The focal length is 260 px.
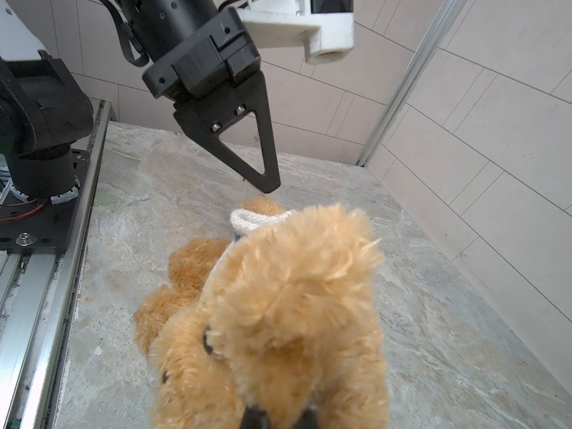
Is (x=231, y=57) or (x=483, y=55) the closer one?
(x=231, y=57)

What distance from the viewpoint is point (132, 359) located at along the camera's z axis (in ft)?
0.793

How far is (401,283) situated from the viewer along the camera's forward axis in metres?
0.495

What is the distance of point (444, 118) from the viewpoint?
27.92 inches

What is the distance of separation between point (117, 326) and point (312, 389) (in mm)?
270

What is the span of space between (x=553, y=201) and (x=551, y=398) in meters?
0.318

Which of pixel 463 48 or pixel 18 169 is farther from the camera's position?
pixel 463 48

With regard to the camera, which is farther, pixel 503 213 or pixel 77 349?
pixel 503 213

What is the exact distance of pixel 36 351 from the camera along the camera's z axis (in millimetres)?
220

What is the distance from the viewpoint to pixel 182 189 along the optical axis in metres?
0.457

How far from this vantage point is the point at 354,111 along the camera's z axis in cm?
80.9

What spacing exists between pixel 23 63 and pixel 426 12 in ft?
2.701

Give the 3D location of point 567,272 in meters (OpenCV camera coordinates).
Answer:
(0.500, 0.099, 0.492)

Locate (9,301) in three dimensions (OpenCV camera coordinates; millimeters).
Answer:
(-274, 80, 241)

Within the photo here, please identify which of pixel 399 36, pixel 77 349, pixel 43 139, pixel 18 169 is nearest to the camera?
pixel 77 349

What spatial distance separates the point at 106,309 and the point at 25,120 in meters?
0.186

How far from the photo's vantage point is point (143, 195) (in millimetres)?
411

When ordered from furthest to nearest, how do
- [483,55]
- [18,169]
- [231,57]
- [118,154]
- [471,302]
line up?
[483,55]
[471,302]
[118,154]
[18,169]
[231,57]

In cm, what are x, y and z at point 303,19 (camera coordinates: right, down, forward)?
(1.1, -12.0, 18.5)

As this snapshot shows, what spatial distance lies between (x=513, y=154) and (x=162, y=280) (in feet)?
2.299

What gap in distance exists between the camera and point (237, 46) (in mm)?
159

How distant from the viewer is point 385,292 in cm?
45.9

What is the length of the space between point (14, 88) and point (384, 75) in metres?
0.785
